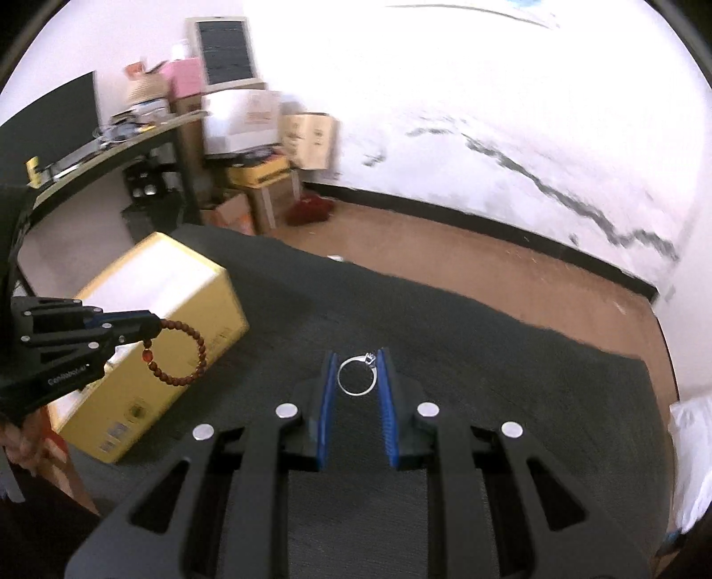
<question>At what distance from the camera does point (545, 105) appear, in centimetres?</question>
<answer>Around 81.8 centimetres.</answer>
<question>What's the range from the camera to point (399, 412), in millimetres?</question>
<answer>Point (399, 412) sits about 81 millimetres away.</answer>
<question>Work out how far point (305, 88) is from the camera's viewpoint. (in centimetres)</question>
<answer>Somewhere near 129.5 centimetres.</answer>
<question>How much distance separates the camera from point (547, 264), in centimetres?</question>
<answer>121.2 centimetres from the camera.</answer>
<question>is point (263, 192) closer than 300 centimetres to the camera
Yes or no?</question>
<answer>Yes.</answer>
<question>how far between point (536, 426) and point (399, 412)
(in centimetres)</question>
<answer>My estimate is 28.6 centimetres.</answer>
